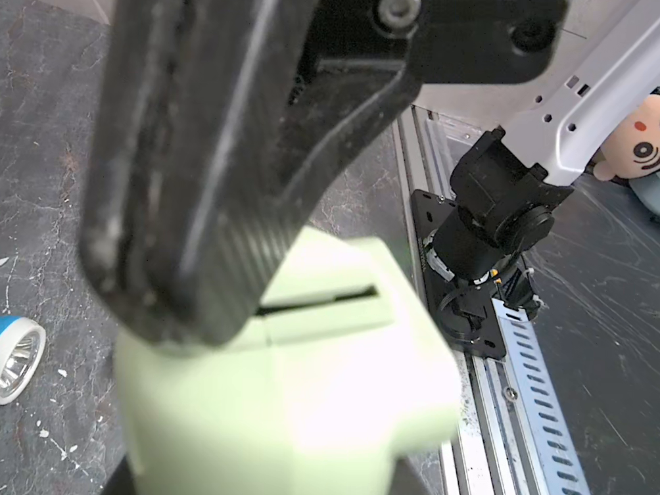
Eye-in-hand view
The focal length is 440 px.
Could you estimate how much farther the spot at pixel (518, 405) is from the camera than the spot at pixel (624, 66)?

The spot at pixel (518, 405) is 10.7cm farther back.

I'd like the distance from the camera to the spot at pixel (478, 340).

The depth is 45.7cm.

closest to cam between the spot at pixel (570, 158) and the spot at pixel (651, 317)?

That's the spot at pixel (570, 158).

